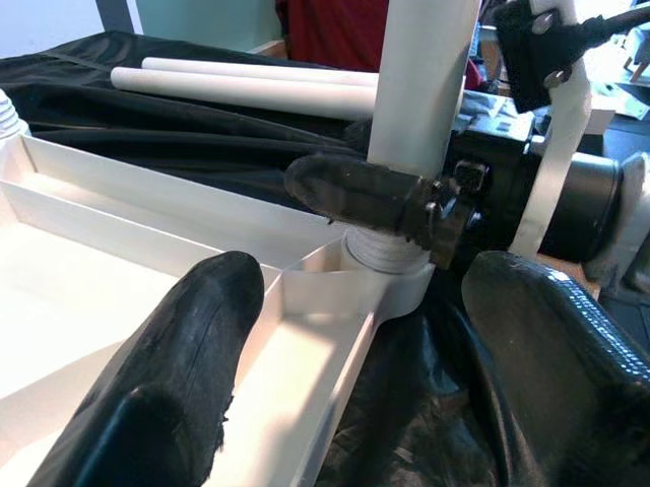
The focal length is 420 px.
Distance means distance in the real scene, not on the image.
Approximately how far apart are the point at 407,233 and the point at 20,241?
0.24 metres

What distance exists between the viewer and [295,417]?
17.7 centimetres

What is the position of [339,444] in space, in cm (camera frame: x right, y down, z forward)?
(0.4, 8.8, 17.8)

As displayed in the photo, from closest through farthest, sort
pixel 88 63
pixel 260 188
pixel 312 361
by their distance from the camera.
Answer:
pixel 312 361 < pixel 260 188 < pixel 88 63

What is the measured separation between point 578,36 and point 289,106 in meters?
0.32

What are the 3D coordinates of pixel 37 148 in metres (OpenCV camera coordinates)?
(-0.198, -0.064, 0.276)

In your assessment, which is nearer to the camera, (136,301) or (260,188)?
(136,301)

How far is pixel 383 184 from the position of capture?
0.15 m

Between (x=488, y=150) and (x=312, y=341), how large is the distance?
118 mm

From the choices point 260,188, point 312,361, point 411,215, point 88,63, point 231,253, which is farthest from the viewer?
point 88,63

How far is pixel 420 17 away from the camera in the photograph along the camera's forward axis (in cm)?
13.7

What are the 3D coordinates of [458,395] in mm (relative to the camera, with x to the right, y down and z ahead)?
(61, 72, 195)

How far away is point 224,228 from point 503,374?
0.20m

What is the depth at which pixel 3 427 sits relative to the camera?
0.15 m

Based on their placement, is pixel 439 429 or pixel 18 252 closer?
pixel 439 429

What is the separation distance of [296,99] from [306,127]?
2.8cm

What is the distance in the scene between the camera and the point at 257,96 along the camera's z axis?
0.41 metres

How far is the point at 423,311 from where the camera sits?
227 millimetres

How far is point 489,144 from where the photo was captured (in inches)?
6.11

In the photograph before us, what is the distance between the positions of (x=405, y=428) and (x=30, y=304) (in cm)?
20.3

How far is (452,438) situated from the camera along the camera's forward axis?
7.11 inches

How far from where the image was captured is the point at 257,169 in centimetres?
33.7

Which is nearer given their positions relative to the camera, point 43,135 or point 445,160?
point 445,160
